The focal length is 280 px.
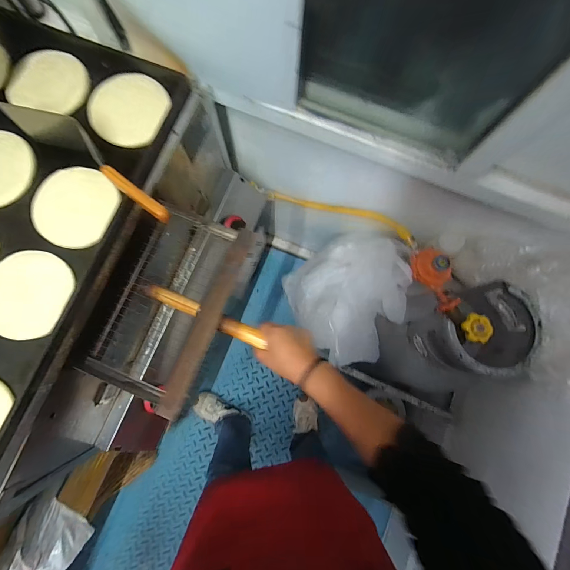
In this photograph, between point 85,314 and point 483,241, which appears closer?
point 85,314

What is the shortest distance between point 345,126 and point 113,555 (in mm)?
1681

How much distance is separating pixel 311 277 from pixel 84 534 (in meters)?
0.748

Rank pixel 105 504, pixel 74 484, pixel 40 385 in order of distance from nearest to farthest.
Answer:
pixel 40 385 → pixel 74 484 → pixel 105 504

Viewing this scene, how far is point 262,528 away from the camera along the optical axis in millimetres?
491

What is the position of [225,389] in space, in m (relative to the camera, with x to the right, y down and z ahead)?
(-0.244, 0.430, 1.154)

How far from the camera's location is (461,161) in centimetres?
45.6

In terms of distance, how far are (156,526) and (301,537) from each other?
3.348 ft

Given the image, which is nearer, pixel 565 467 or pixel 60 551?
pixel 565 467

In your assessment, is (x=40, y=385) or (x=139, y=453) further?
(x=139, y=453)

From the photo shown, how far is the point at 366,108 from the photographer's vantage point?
49.2cm

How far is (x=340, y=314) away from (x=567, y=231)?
0.442 meters

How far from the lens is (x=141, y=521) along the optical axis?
1114 millimetres

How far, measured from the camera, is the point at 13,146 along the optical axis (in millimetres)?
443

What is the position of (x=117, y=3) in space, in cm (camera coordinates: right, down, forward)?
(-25.7, -43.2, 44.4)

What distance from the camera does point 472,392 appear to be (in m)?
0.656

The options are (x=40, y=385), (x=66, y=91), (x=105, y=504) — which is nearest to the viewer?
(x=40, y=385)

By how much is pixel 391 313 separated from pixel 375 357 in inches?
5.35

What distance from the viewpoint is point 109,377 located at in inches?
17.26

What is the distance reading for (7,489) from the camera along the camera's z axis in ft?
1.260

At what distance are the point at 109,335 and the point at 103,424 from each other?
8.99 inches

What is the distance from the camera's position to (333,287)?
71.3 cm

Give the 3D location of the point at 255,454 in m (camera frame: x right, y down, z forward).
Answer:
(-0.119, 0.689, 1.134)
